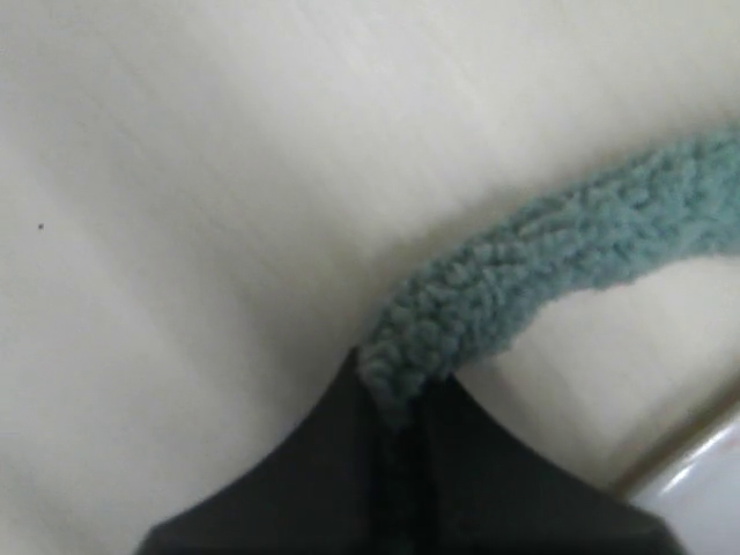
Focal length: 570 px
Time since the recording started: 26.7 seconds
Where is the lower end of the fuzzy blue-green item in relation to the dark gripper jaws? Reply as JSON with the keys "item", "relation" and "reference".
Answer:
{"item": "lower end of the fuzzy blue-green item", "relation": "between", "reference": "dark gripper jaws"}
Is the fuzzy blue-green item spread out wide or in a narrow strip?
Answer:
In a narrow strip
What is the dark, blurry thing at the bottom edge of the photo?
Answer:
The gripper's jaws
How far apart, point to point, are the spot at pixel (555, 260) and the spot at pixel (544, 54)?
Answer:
Approximately 40 millimetres.
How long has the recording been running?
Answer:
26.7 seconds
